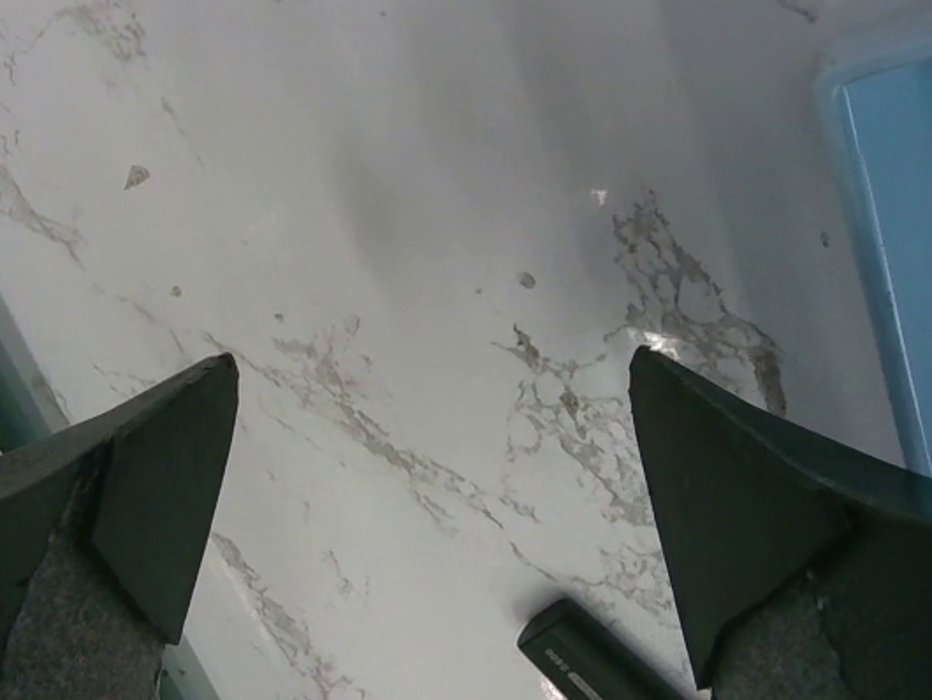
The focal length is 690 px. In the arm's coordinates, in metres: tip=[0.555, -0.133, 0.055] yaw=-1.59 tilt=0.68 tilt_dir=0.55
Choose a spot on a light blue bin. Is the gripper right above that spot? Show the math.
Light blue bin: pixel (908, 111)
Where the gripper would land: (488, 311)
Gap right in the image ≈ 0.084 m
Gap up in the image ≈ 0.054 m
Image right, in the arm's axes = (cos(yaw), sin(yaw)) = (cos(-1.59), sin(-1.59)) = (-0.019, -1.000)
Image up, in the arm's axes = (-sin(yaw), cos(yaw)) = (1.000, -0.019)
Move = gap right × image right + gap up × image up = 0.084 × (-0.019, -1.000) + 0.054 × (1.000, -0.019) = (0.052, -0.085) m
Goal = tip + move = (0.555, -0.133) + (0.052, -0.085) = (0.607, -0.218) m
Length of the move = √(0.052² + (-0.085)²) = 0.100 m
Lined up (within 0.02 m)? 0.100 ≥ 0.02, so no
